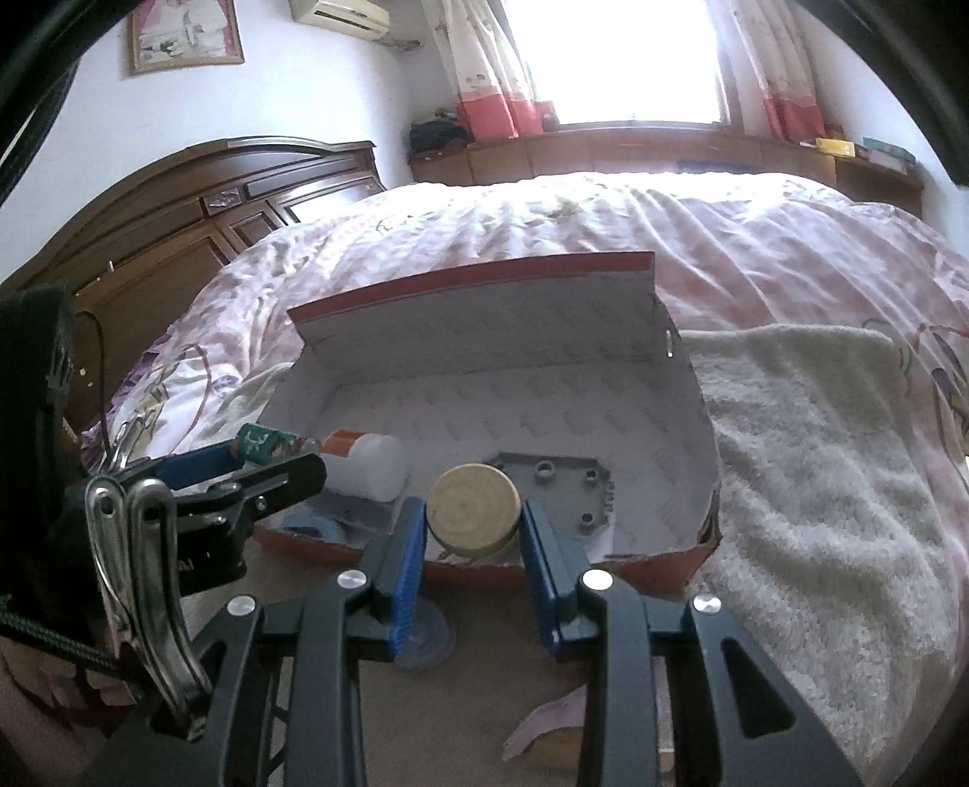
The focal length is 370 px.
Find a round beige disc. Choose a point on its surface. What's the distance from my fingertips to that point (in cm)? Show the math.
Where the fingertips would meet: at (472, 516), depth ~ 12.9 cm
Round beige disc: at (472, 503), depth ~ 11.9 cm
Forward = object depth - fingertip depth = 11.9 - 12.9 = -1.0 cm
Right of the fingertips ~ 0.0 cm
Down from the fingertips ~ -0.7 cm
Distance = sqrt(forward**2 + right**2 + down**2) = sqrt((-1.0)**2 + 0.0**2 + (-0.7)**2) = 1.2 cm
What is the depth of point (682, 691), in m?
0.050
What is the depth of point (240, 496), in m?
0.108
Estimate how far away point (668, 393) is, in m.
0.208
